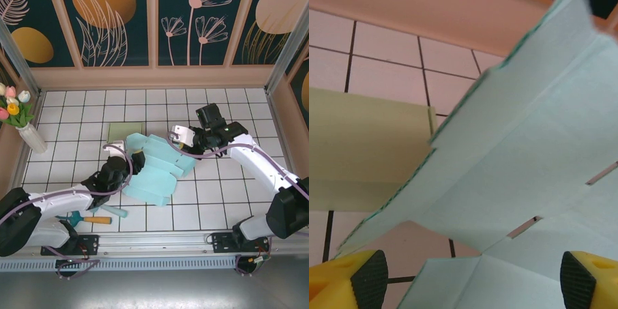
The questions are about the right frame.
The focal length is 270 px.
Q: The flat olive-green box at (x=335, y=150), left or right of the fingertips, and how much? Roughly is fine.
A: left: 11 cm
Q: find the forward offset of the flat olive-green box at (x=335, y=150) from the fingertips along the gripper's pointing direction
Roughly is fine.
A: 13 cm
